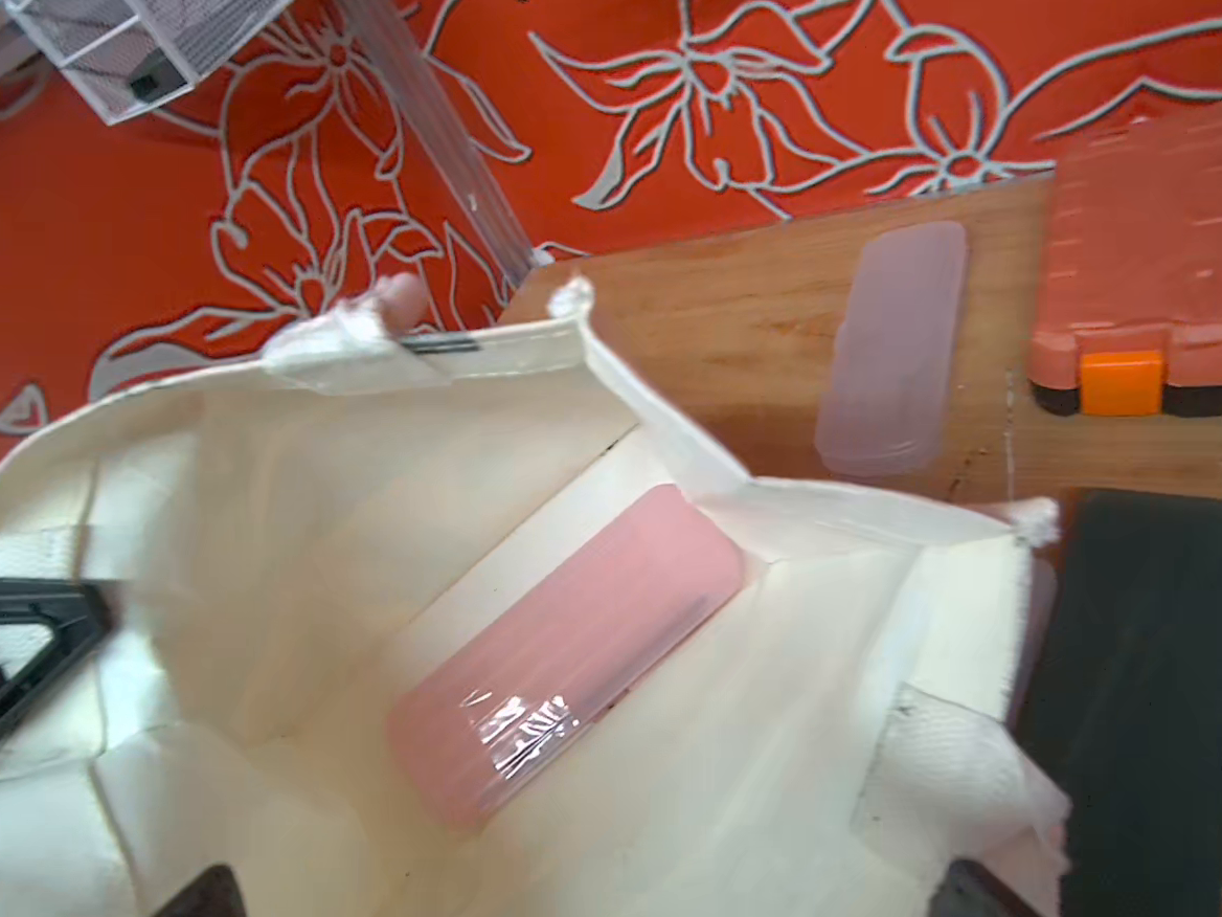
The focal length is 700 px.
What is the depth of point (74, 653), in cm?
21.8
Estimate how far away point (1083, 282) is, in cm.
38.9
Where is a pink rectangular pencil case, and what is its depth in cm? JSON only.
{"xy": [565, 649], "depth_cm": 36.0}
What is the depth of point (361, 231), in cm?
73.6
